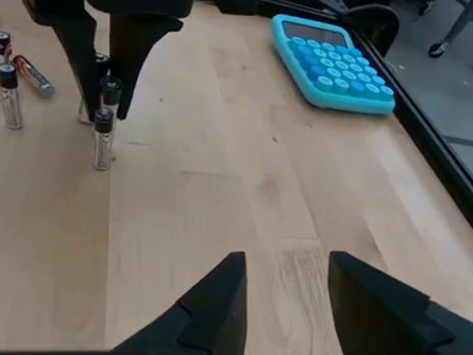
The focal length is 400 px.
Operator: Would the calculator be left of centre in a horizontally flipped copy of this image?
Robot: yes
Operator: To reach the calculator starting at the small dark cylindrical battery @ (x=7, y=72), which would be the wrong way to move in the image, left or right?
Robot: left
Operator: A laser rangefinder at the camera fires one pulse that strikes both the calculator and the small dark cylindrical battery @ (x=7, y=72). Does the reflection off the calculator come back earlier?
Robot: no
Operator: A shout from the camera bounces off each object. Which of the calculator or the small dark cylindrical battery @ (x=7, y=72) sends its echo back slower?
Robot: the calculator
